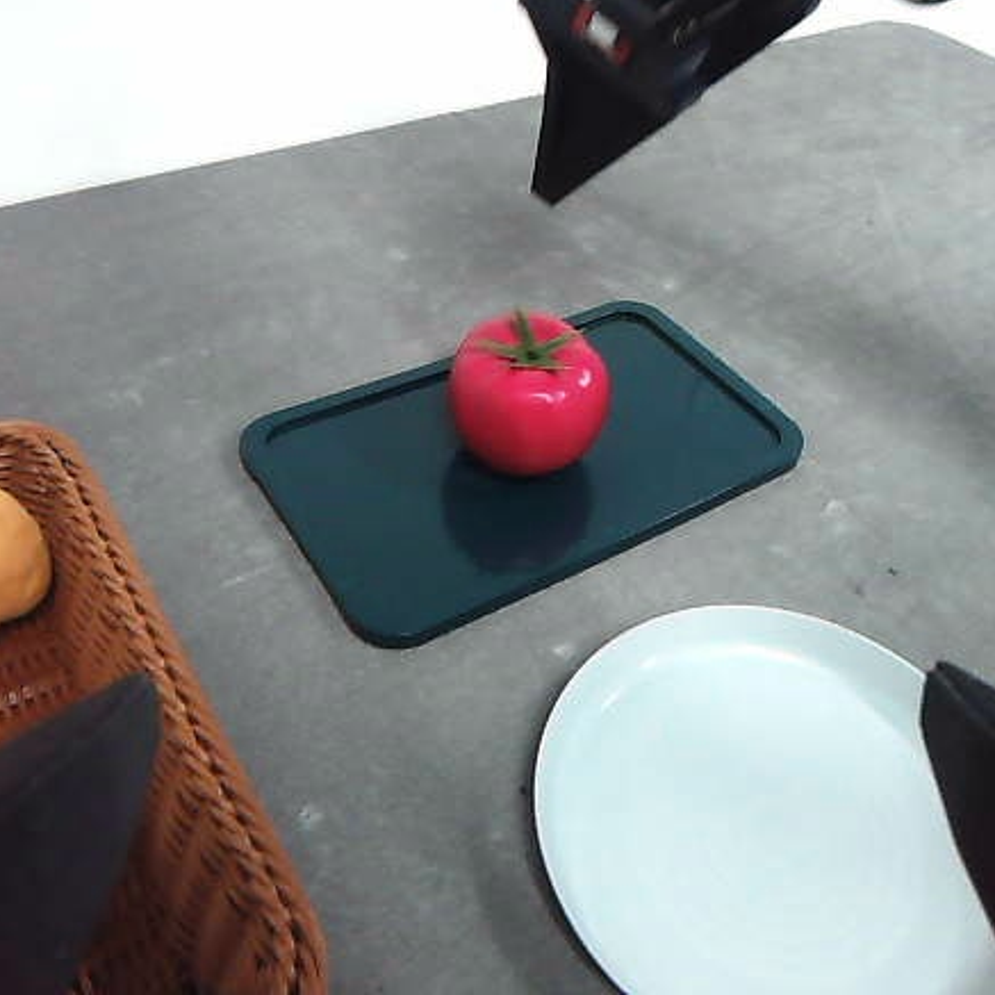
- Suppose the plate at 738,811 gets bumped rightward in the photo. Does that move it toward the centre?
= no
- Rotate the picture 90 degrees anticlockwise: which edge, bottom or top, is the plate at 738,811 now closer to?
= top
